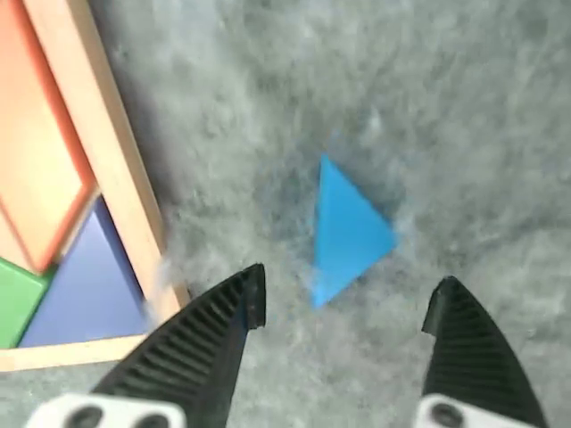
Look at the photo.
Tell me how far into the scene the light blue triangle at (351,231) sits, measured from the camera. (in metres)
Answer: I'd say 0.116 metres.
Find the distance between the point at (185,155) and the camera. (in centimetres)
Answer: Close to 11.2 centimetres.
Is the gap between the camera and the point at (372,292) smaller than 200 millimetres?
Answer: yes
